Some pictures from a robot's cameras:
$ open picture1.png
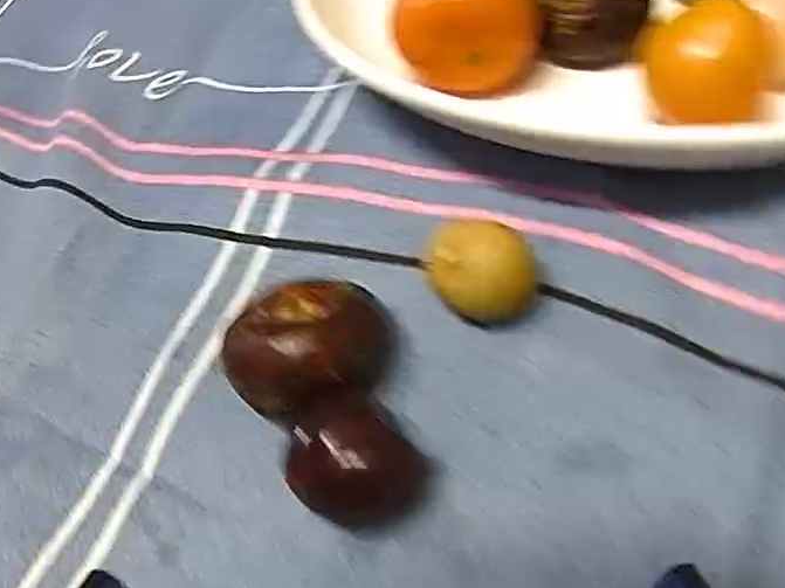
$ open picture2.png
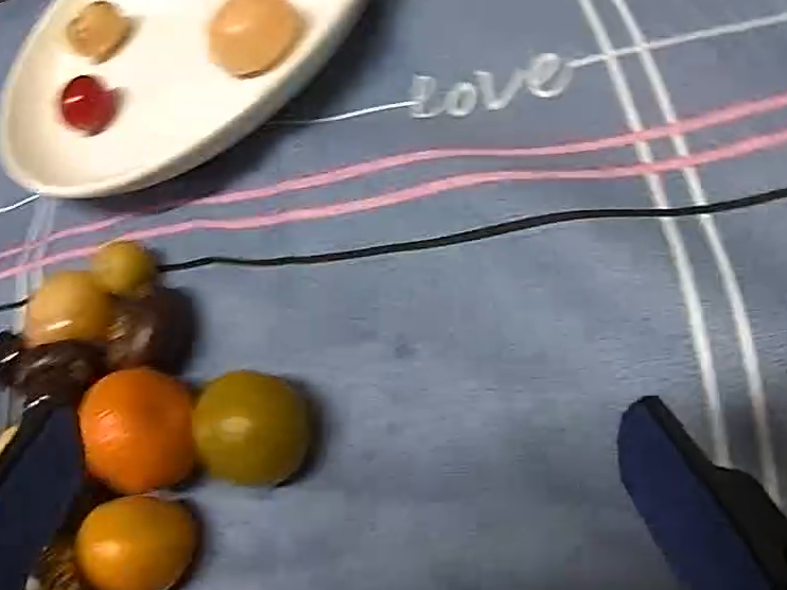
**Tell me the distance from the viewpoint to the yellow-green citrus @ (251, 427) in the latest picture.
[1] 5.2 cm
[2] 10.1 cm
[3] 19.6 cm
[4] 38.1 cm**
[3]

